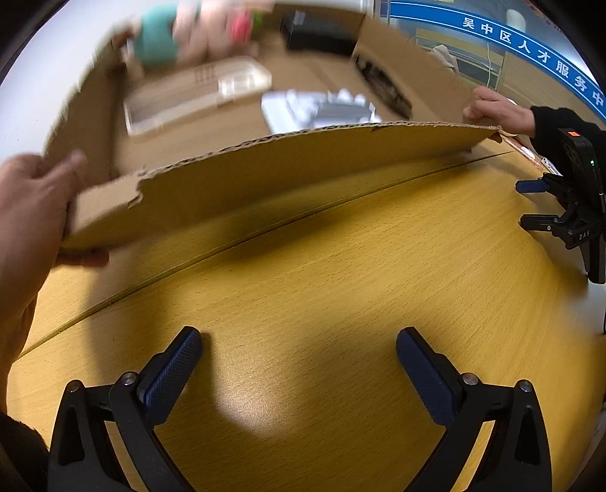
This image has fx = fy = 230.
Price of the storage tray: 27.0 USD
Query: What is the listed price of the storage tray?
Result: The storage tray is listed at 27.0 USD.
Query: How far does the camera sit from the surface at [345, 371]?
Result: I'd estimate 11.1 cm.
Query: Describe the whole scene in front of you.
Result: A person's hands are holding an open cardboard box with assorted items in it, above a yellowish wooden table. Another dark gripper is visible at the right, and a banner with Chinese characters hangs in the background.
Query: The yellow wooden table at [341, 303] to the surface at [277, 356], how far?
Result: Roughly 4.6 cm in a straight line.
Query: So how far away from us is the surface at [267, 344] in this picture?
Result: Roughly 11.8 cm.
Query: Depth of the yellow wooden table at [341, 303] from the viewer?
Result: The camera is 13.0 cm from the yellow wooden table at [341, 303].
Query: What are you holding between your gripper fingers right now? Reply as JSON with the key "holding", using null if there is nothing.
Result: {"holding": null}
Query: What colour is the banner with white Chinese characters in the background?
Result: The banner is blue.
